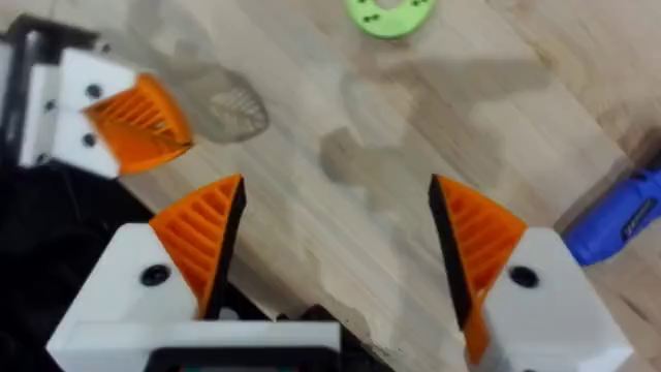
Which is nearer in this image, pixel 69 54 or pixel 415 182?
pixel 69 54

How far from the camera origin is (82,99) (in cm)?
27.0

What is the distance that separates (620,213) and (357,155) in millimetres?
275

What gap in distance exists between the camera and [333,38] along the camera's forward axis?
0.414 m

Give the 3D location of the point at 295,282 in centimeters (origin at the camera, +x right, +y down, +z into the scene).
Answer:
(-5.1, 13.3, 49.4)

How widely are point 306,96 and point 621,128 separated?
0.338 metres

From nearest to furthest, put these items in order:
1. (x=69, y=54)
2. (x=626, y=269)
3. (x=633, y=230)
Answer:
(x=69, y=54)
(x=633, y=230)
(x=626, y=269)

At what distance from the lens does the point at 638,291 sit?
1.427 ft

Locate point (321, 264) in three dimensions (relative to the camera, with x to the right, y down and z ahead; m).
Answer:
(-0.017, 0.106, 0.482)

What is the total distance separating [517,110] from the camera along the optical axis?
1.331 feet

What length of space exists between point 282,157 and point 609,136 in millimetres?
359

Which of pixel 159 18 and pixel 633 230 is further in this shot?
pixel 159 18

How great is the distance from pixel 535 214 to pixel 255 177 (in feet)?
1.085

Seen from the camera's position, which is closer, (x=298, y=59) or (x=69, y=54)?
(x=69, y=54)

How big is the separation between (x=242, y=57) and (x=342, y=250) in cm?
25.9

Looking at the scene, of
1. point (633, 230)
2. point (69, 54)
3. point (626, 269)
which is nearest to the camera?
point (69, 54)

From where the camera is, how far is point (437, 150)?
42.7cm

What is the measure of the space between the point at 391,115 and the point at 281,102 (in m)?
0.128

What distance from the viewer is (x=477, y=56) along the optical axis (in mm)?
398

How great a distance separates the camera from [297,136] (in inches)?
17.58

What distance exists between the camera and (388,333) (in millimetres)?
492

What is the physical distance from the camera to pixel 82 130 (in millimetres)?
278

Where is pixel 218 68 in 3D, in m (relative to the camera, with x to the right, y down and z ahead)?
(-0.136, -0.130, 0.440)
